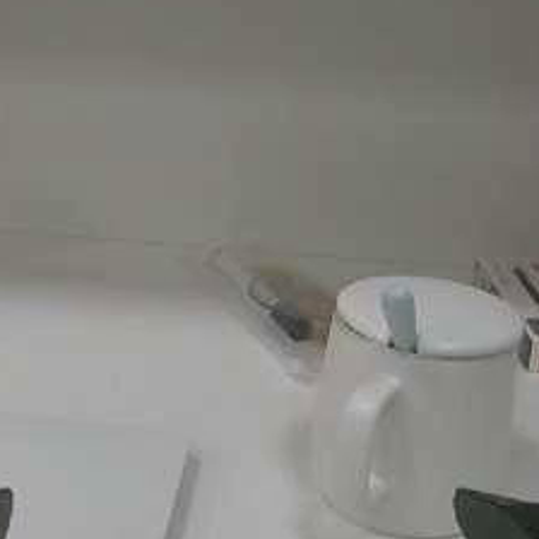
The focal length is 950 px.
Check whether the width of the white mug is under 21 centimetres. Answer in JSON.
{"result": true}
